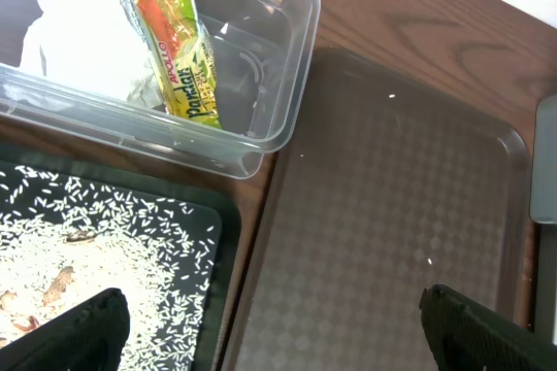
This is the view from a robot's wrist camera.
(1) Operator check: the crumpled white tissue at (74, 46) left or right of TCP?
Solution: Left.
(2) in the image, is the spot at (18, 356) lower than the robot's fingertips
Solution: Yes.
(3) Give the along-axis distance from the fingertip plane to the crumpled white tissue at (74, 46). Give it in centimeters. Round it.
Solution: 22 centimeters.
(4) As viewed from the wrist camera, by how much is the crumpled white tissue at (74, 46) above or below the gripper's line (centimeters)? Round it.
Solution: 6 centimeters up.
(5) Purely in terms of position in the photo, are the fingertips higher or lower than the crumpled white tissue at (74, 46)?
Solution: Lower.
